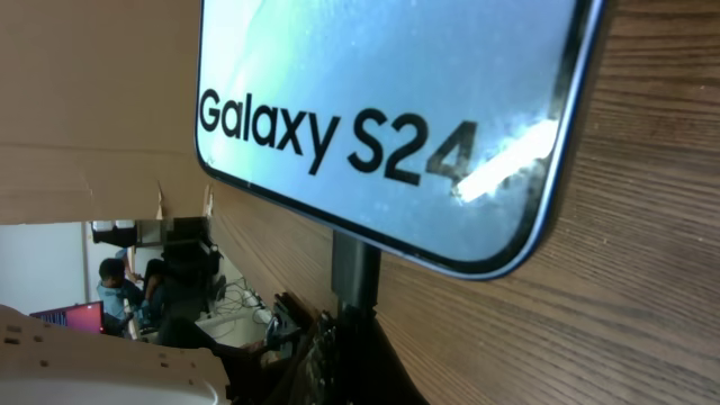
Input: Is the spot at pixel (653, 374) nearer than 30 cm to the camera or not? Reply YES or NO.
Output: YES
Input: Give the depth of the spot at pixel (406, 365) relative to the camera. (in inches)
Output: Roughly 14.1 in
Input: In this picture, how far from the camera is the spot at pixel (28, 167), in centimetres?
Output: Roughly 65.9 cm
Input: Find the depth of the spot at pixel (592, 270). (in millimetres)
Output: Roughly 226 mm
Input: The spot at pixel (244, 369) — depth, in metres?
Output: Roughly 0.354 m
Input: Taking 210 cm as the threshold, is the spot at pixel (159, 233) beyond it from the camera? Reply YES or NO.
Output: YES
